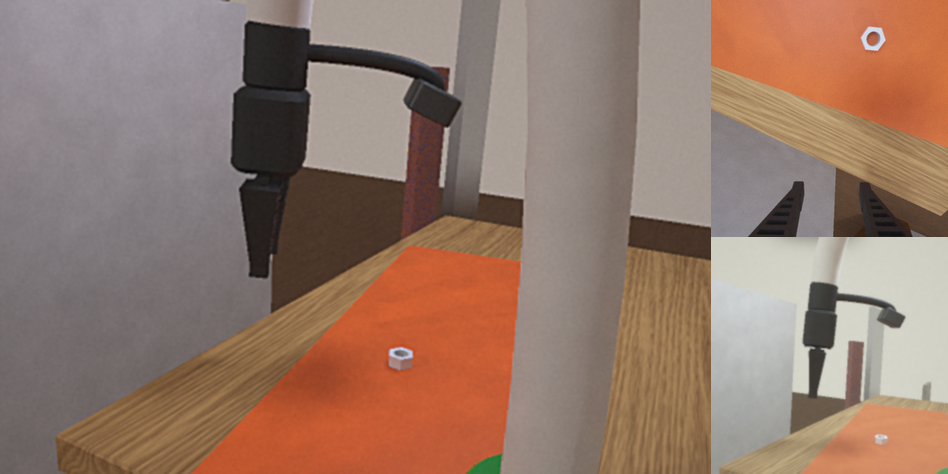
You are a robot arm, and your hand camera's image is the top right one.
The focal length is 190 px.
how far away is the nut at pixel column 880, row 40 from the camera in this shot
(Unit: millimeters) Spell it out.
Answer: One hundred seventy-seven millimetres.
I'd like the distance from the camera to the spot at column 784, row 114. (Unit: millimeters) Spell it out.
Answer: Two hundred twenty-three millimetres.
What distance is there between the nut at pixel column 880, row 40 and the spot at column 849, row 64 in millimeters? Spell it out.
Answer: Thirty-seven millimetres.
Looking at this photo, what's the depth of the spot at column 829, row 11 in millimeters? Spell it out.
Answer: One hundred seventy-eight millimetres.
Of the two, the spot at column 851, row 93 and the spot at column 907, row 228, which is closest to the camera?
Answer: The spot at column 851, row 93.
